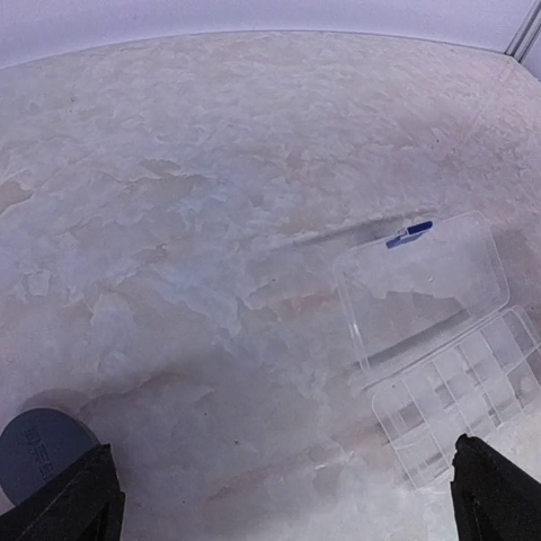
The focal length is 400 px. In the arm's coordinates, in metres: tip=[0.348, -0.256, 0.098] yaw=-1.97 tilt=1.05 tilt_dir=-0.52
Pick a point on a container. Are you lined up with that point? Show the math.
Container: pixel (455, 363)
Spot straight below the gripper: (244, 484)
Offset right in the image: about 0.126 m
Offset up in the image: about 0.065 m
Image right, in the arm's axes = (cos(yaw), sin(yaw)) = (cos(-1.97), sin(-1.97)) = (-0.389, -0.921)
Image up, in the arm's axes = (-sin(yaw), cos(yaw)) = (0.921, -0.389)
Move = offset right * image right + offset up * image up = 0.126 * (-0.389, -0.921) + 0.065 * (0.921, -0.389) = (0.011, -0.141) m
Target = tip + move = (0.348, -0.256) + (0.011, -0.141) = (0.359, -0.397) m
Distance to move = sqrt(0.011^2 + (-0.141)^2) = 0.141 m
Lined up (within 0.02 m)? 0.141 >= 0.02, so no
